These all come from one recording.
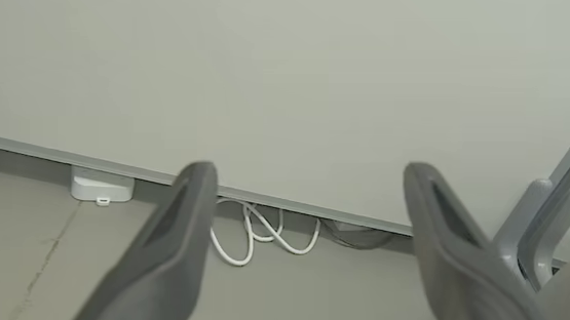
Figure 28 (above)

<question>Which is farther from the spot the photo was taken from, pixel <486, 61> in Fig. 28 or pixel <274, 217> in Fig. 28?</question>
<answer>pixel <274, 217> in Fig. 28</answer>
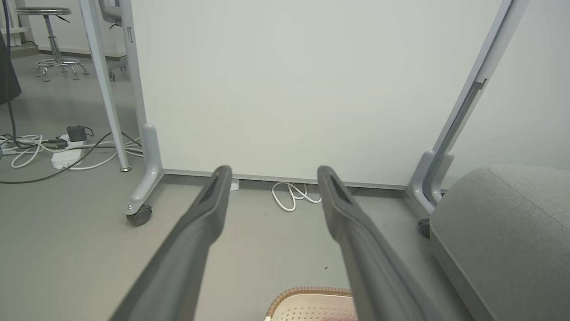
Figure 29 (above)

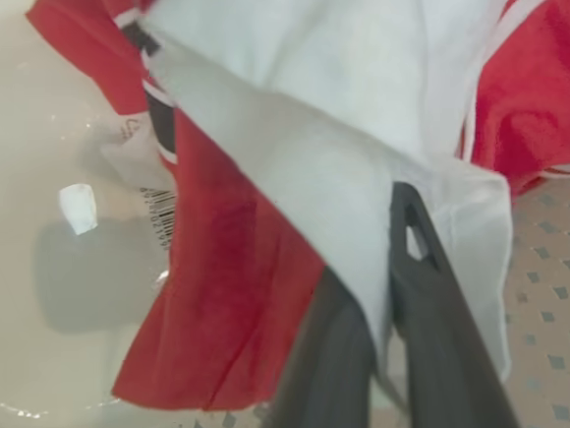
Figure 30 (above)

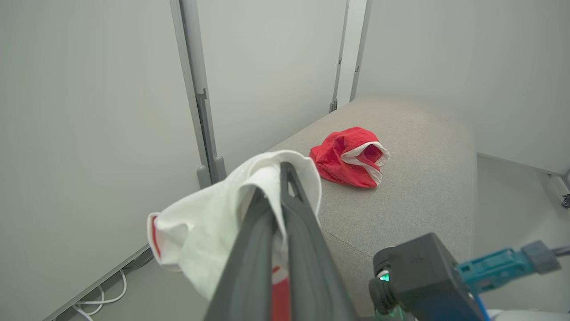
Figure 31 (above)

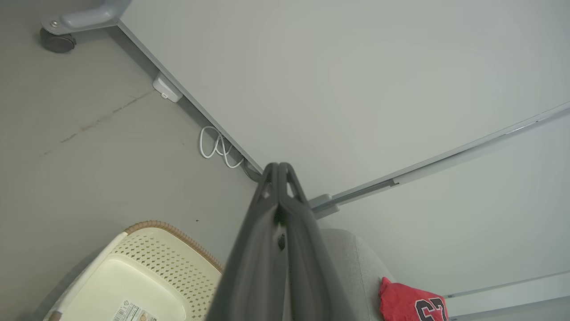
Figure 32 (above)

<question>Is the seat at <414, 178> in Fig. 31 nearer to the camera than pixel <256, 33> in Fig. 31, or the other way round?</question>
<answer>seat at <414, 178> in Fig. 31</answer>
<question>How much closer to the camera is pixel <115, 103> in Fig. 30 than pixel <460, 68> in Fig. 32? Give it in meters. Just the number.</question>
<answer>0.412</answer>
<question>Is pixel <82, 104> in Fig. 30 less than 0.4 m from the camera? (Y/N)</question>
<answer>Y.</answer>
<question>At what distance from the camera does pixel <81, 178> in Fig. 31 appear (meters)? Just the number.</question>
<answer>0.480</answer>
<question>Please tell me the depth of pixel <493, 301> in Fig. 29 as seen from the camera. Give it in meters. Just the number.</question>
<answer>0.440</answer>
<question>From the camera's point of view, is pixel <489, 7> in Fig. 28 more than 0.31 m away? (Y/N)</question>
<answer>Y.</answer>
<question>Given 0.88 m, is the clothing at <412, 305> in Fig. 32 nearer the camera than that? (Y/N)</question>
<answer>Y.</answer>
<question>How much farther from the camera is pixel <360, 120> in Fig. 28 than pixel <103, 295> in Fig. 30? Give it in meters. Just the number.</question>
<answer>0.539</answer>
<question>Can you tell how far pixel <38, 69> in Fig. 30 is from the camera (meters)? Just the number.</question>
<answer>0.197</answer>
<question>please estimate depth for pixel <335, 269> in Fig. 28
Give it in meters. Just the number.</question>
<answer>0.852</answer>
